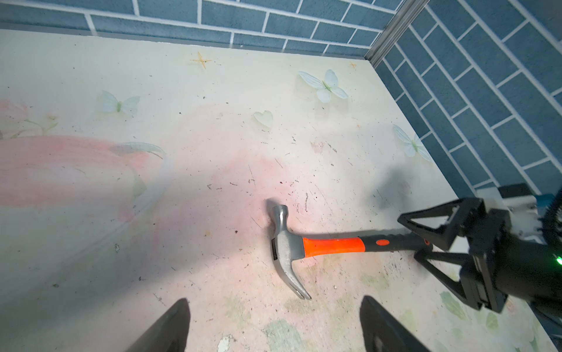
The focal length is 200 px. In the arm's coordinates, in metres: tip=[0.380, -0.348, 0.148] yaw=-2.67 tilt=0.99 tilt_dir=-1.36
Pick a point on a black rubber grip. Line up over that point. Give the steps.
Black rubber grip: pixel (377, 242)
Spot straight below the gripper: (227, 298)
Error right in the image ≈ 0.196 m
Error up in the image ≈ 0.064 m
Image right, in the arm's axes = (cos(yaw), sin(yaw)) = (cos(-2.67), sin(-2.67)) = (-0.891, -0.454)
Image up, in the arm's axes = (-sin(yaw), cos(yaw)) = (0.454, -0.891)
Move = error right × image right + error up × image up = 0.196 × (-0.891, -0.454) + 0.064 × (0.454, -0.891) = (-0.146, -0.146) m
Target = tip + move = (0.380, -0.348) + (-0.146, -0.146) = (0.234, -0.494) m
Distance to move = √((-0.146)² + (-0.146)²) = 0.206 m
Lined up before moving (within 0.02 m)? 0.206 ≥ 0.02, so no
